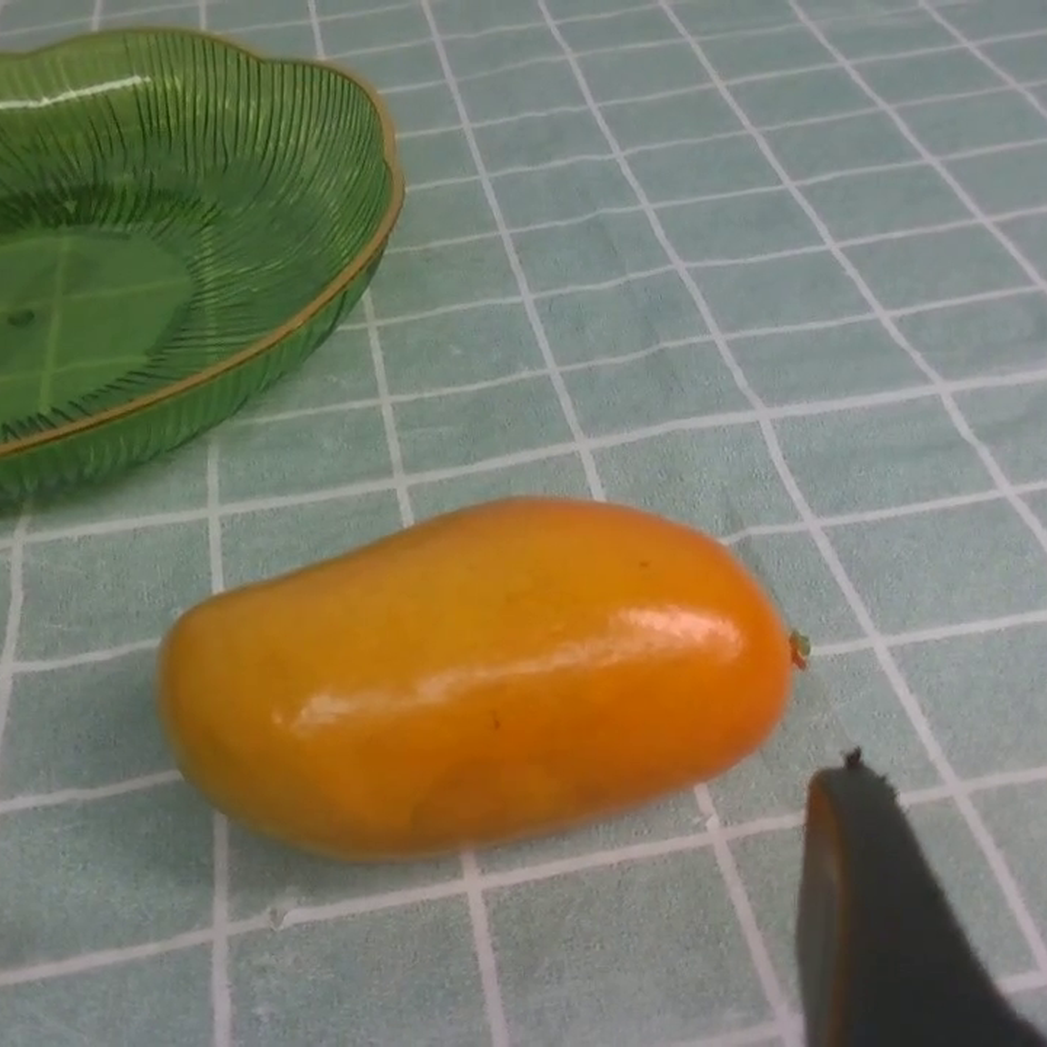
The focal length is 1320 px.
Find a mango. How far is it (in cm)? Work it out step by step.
Position in the image: (461, 688)
Edge pixels: (183, 773), (763, 590)
Apparent size = √((763 − 183)² + (773 − 590)²) = 608 px
Actual size ≈ 11.2 cm
Depth = focal length × actual size ÷ apparent size = 1320 × 11.2 ÷ 608 = 24.3 cm
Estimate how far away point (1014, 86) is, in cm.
46.8
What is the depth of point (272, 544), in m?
0.326
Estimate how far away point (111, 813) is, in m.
0.269
